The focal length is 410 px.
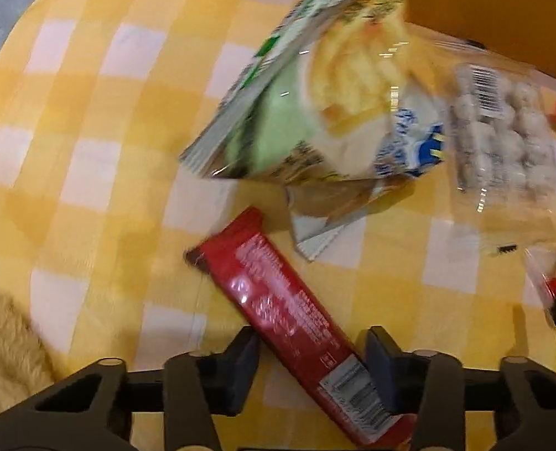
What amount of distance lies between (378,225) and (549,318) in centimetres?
10.4

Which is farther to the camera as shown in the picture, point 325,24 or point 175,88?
point 175,88

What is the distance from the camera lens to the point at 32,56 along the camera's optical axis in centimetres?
18.0

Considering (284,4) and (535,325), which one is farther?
(284,4)

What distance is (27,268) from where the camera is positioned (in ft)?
0.536

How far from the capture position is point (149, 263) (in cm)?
16.7

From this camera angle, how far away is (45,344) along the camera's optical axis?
0.513 ft

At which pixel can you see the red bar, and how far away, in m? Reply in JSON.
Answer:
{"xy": [282, 312], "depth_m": 0.156}

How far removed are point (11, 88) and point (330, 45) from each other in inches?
6.71

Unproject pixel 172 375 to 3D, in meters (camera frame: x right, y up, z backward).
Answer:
(-0.025, -0.035, -0.091)

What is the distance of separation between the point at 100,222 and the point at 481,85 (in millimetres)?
188

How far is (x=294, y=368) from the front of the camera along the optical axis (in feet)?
0.497

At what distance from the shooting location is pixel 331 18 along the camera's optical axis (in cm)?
11.3

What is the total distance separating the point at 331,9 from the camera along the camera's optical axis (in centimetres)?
11.1

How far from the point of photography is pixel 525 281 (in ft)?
0.576

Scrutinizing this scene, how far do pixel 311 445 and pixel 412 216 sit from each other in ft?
0.359

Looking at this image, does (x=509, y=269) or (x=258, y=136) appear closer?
(x=258, y=136)

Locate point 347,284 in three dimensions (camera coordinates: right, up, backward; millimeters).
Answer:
(29, -25, -171)
